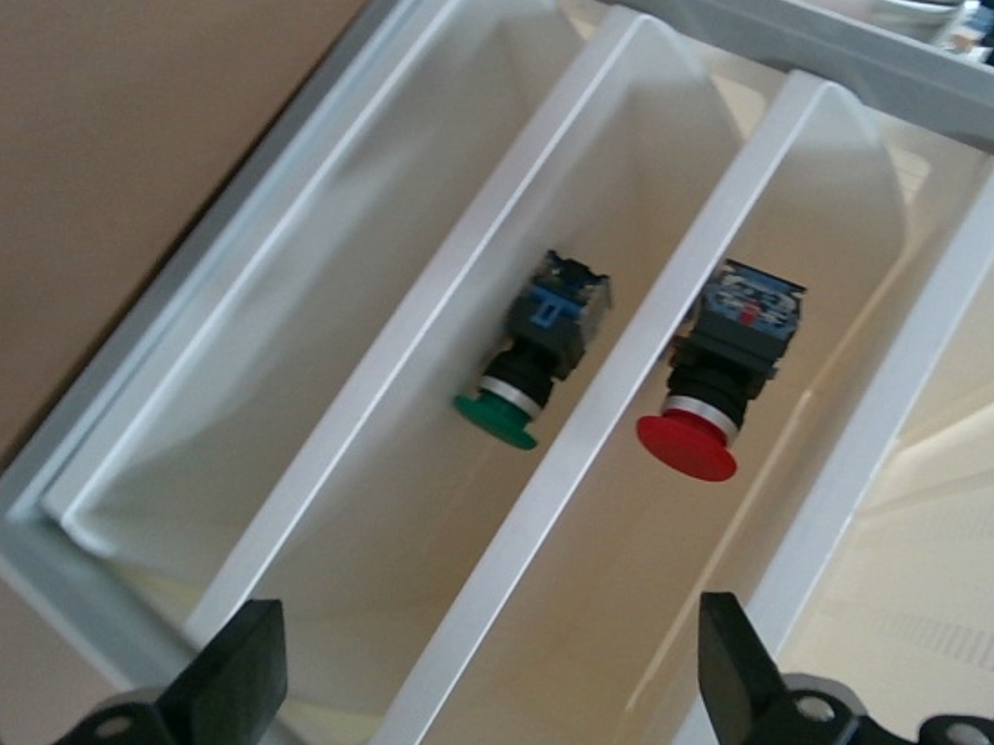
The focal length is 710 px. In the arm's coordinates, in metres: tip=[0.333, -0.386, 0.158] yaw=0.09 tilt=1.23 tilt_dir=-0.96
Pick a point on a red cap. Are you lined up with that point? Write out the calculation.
Red cap: pixel (682, 438)
Where the gripper would land if lowered vertically: (55, 280)
Gap right in the picture ≈ 0.090 m
Gap up in the picture ≈ -0.060 m
Picture right, in the arm's axes = (cos(yaw), sin(yaw)) = (cos(0.09), sin(0.09)) = (0.996, 0.090)
Picture up, in the arm's axes = (-sin(yaw), cos(yaw)) = (-0.090, 0.996)
Move = gap right * picture right + gap up * picture up = 0.090 * (0.996, 0.090) + (-0.060) * (-0.090, 0.996) = (0.095, -0.052) m
Target = tip + move = (0.333, -0.386) + (0.095, -0.052) = (0.428, -0.438) m
Distance to move = sqrt(0.095^2 + (-0.052)^2) = 0.108 m
Lined up (within 0.02 m)? 0.108 >= 0.02, so no
